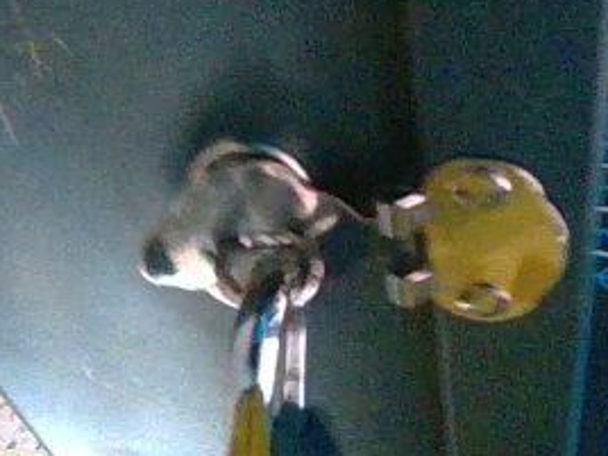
Report the point-to-point distance between the spot at pixel (266, 411) and the spot at pixel (600, 250). (in metres) 0.680 m
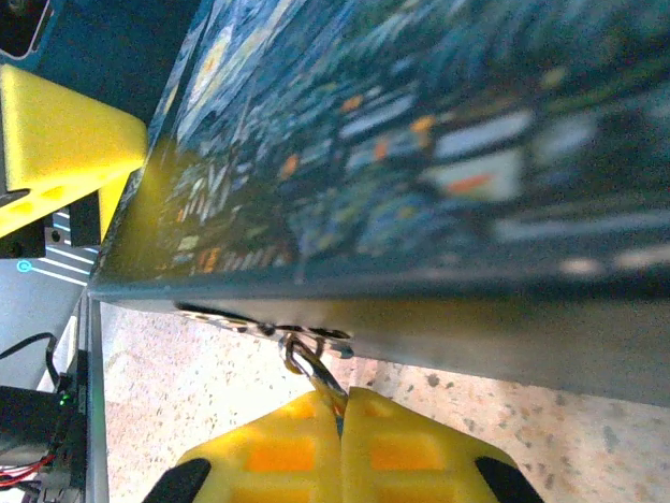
Report the point-to-point distance between the spot at pixel (277, 396) and the spot at pixel (56, 263). (in metres) 0.614 m
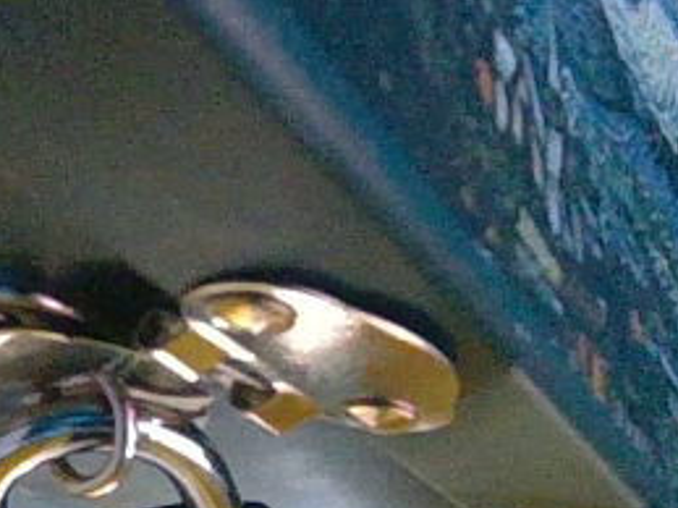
Report the point-to-point distance between the spot at pixel (22, 407) and the spot at pixel (325, 51). (in metres) 0.036 m
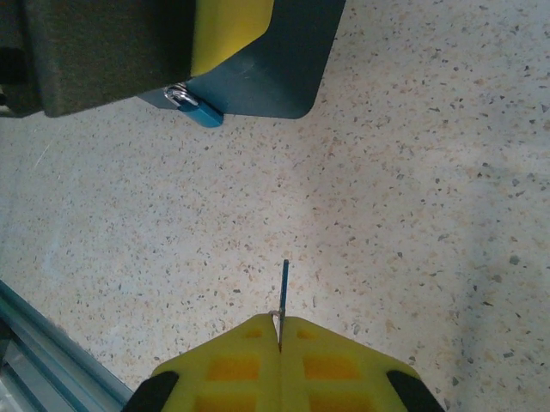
Report the point-to-point distance between the spot at pixel (177, 276) and the spot at pixel (434, 169). (in metres) 0.184 m
